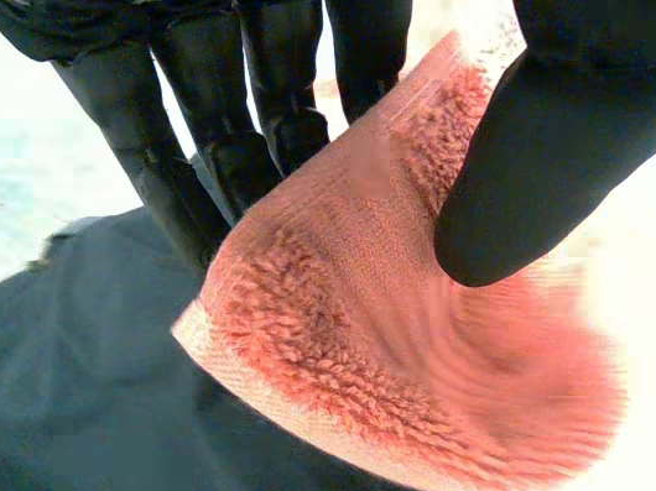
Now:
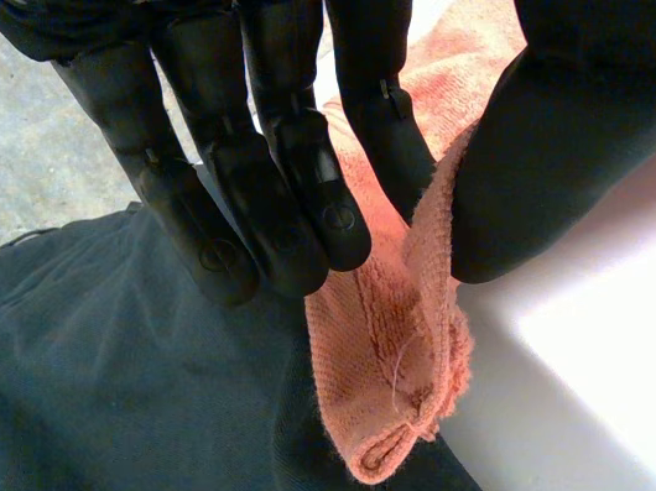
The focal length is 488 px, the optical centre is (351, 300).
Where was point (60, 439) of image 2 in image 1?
[23, 468]
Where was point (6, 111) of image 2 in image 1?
out of view
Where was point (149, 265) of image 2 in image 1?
[68, 314]
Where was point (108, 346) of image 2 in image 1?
[48, 386]
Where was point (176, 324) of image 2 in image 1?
[101, 354]
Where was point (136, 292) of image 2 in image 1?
[62, 337]
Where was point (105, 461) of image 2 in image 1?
[67, 474]
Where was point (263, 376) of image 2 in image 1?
[174, 375]
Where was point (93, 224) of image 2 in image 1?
out of view
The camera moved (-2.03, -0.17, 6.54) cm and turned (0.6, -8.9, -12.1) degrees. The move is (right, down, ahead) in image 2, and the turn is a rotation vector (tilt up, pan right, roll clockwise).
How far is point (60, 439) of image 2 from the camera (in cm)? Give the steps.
Match in image 1: (23, 468)
Lens distortion: small
Corrected for the turn = (23, 468) rotated by (-0.6, 8.9, 12.1) degrees = (97, 400)
Disparity in y = 400 − 439 = -39 px
Pixels from centre = 400 − 300 = 100 px
Depth = (focal length × move down − pixels from centre × move ahead) / disparity = (488 × (-0.17) − 100 × 6.54) / (-39) = (-82.96 − 654) / (-39) = -736.96 / (-39) = 18.9 cm
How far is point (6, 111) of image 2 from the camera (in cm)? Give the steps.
Match in image 1: out of view, so can't triangulate
Estimated depth ≈ 45.0 cm
